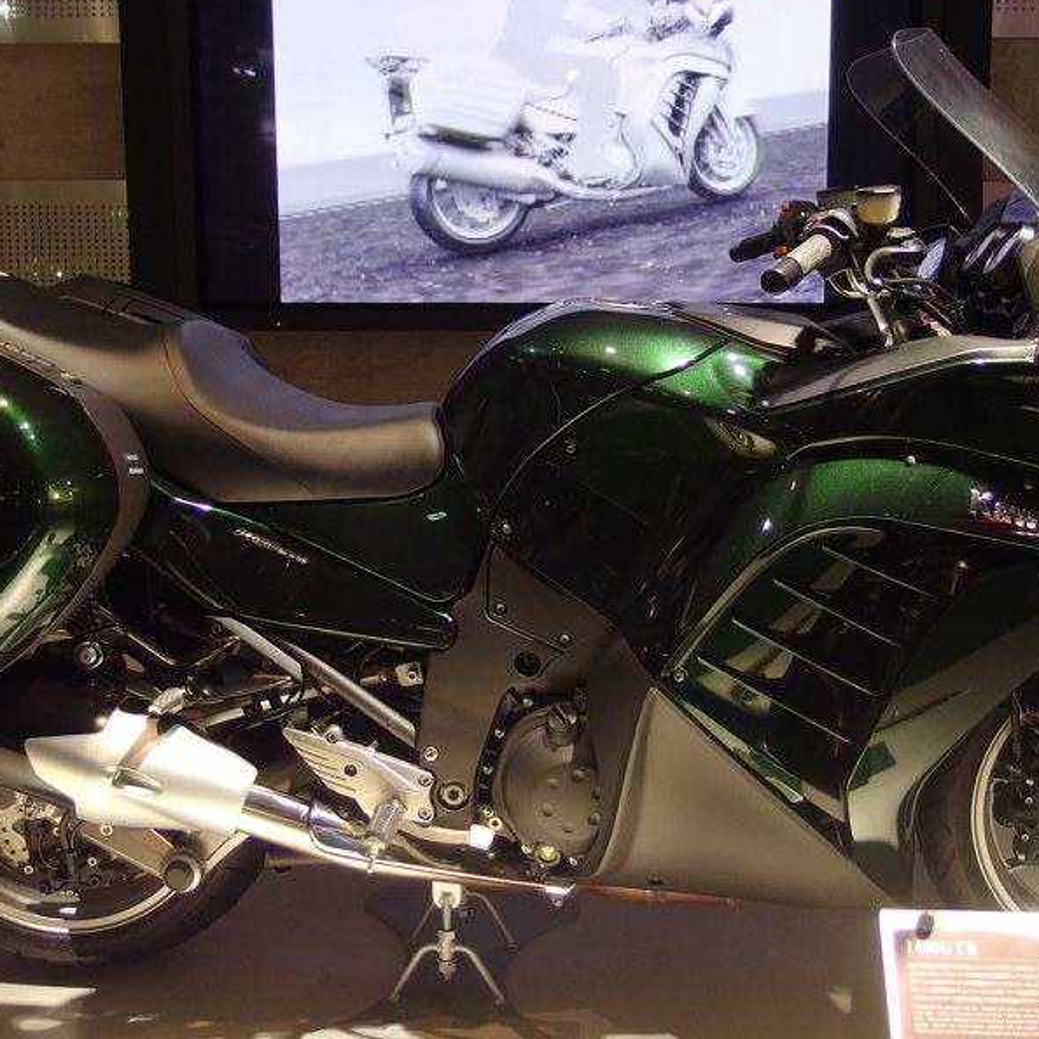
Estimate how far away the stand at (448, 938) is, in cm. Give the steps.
Edges: (432, 882), (504, 1006)
True size ≈ 21.4 cm
Size in the image = √((504 − 432)² + (1006 − 882)²) = 143 px
Focal length ≈ 1450 px
Depth = focal length × true size / size in the image = 1450 × 21.4 / 143 = 217.0 cm
